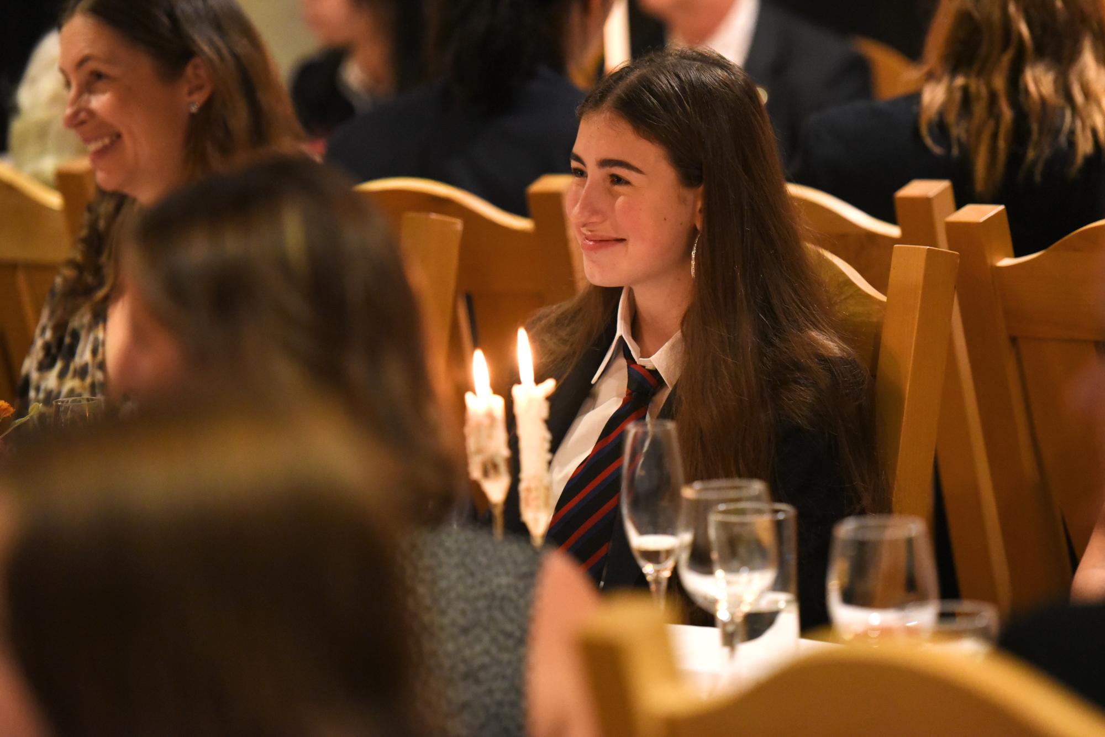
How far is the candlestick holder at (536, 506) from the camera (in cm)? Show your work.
Endpoints: (533, 475), (540, 546)
Real size ≈ 6.7 cm
Size in the image = √((540 - 533)² + (546 - 475)²) = 71 px
Focal length ≈ 4760 px
Distance from the camera = focal length · real size / size in the image = 4760 · 6.7 / 71 = 449.2 cm
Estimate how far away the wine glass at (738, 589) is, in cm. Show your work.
Endpoints: (716, 507), (731, 661)
Real size ≈ 14.5 cm
Size in the image = √((731 - 716)² + (661 - 507)²) = 155 px
Distance from the camera = focal length · real size / size in the image = 4760 · 14.5 / 155 = 445.3 cm
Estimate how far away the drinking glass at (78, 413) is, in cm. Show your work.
Endpoints: (53, 413), (104, 408)
Real size ≈ 5.1 cm
Size in the image = √((104 - 53)² + (413 - 408)²) = 51 px
Distance from the camera = focal length · real size / size in the image = 4760 · 5.1 / 51 = 476.0 cm
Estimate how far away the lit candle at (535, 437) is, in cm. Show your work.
Endpoints: (527, 333), (524, 523)
Real size ≈ 17.9 cm
Size in the image = √((527 - 524)² + (523 - 333)²) = 190 px
Distance from the camera = focal length · real size / size in the image = 4760 · 17.9 / 190 = 448.4 cm
